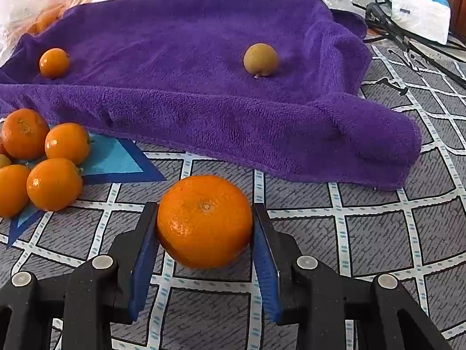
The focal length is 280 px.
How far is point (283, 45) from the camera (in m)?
0.249
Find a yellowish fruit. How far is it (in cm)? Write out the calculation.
Position in the image: (260, 58)
Opposite edges: (243, 62), (278, 57)
Apparent span = √((278 − 243)² + (62 − 57)²) = 35 px
Physical span ≈ 2.7 cm
Distance from the camera = focal length × physical span / apparent span = 280 × 2.7 / 35 = 21.6 cm
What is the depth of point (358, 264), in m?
0.107
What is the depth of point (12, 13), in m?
0.345
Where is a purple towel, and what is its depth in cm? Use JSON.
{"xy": [158, 70], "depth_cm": 23.8}
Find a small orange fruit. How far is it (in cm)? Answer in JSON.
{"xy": [205, 219], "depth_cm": 9.8}
